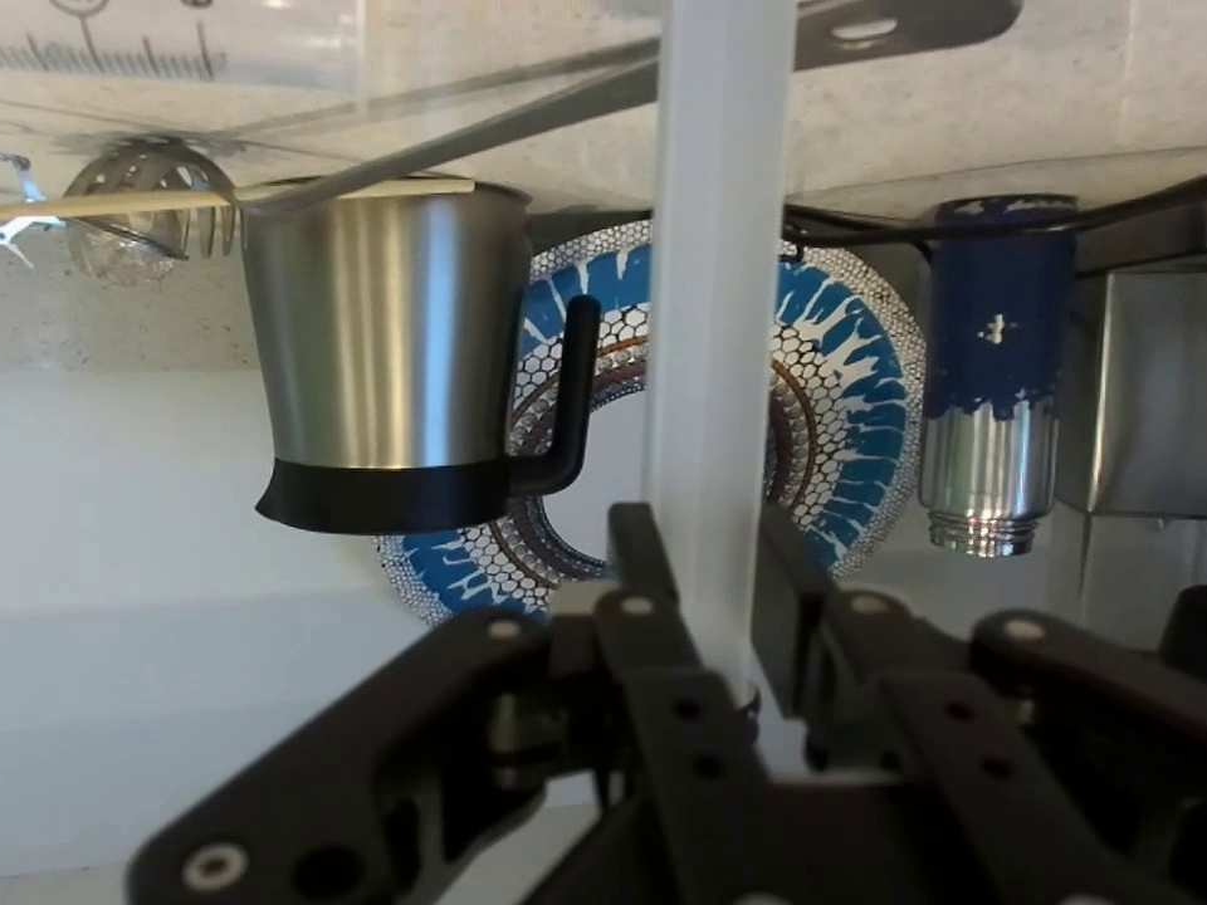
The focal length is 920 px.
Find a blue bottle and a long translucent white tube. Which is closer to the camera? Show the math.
Blue bottle: at (1000, 328), depth ~ 50.0 cm
Long translucent white tube: at (724, 252), depth ~ 15.9 cm
Depths: 15.9 < 50.0
Closer to the camera: long translucent white tube
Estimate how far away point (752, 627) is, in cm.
15.5
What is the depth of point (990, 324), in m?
0.50
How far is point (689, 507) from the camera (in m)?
0.17
